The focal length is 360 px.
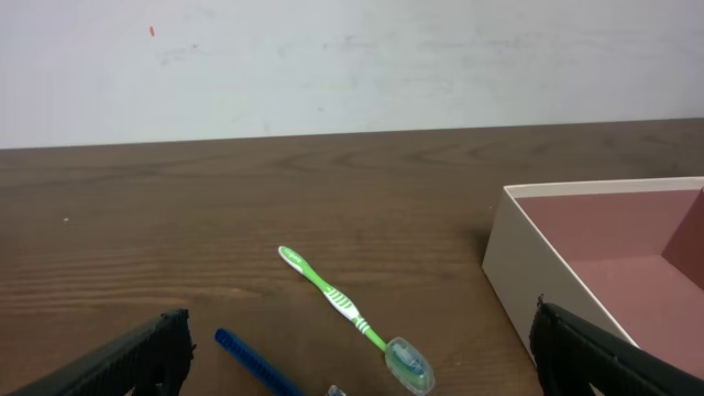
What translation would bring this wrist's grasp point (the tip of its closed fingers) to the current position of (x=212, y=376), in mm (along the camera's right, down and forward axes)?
(-99, 92, 155)

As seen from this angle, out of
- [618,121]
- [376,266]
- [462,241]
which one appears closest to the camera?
[376,266]

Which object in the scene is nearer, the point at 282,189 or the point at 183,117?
the point at 282,189

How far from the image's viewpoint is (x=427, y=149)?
0.56 metres

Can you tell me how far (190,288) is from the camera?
0.32 metres

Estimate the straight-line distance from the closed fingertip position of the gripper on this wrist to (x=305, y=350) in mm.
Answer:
194

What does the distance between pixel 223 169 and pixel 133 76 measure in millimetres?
199

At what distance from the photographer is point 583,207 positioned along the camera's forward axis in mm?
309

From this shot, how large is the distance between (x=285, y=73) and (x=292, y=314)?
1.256ft

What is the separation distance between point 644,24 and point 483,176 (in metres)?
0.39

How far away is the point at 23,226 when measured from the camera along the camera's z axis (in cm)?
39.5

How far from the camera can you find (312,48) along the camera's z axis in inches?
20.85

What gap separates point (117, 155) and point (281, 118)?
25.4cm

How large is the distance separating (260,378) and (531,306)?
0.20 metres

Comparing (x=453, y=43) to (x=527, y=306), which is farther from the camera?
(x=453, y=43)

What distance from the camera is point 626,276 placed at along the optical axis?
0.33 meters

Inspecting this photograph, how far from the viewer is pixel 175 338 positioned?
0.288ft

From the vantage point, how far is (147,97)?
53.8 centimetres

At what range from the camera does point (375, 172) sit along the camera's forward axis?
49.8cm

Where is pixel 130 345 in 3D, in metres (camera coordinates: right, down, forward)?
(-0.046, 0.030, 0.072)

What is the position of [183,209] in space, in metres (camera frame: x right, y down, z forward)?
(-0.204, 0.013, 0.422)

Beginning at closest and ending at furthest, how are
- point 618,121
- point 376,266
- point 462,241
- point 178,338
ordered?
point 178,338, point 376,266, point 462,241, point 618,121

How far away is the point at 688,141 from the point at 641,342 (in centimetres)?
50.8

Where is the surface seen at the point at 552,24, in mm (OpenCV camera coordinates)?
(309, -271, 551)

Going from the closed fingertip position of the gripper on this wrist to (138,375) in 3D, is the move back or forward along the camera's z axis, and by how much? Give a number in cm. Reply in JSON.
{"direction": "back", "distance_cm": 2.2}

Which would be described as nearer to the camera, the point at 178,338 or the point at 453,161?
the point at 178,338

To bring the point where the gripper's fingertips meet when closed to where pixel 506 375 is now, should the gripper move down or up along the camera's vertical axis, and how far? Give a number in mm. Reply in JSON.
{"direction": "down", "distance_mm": 92}
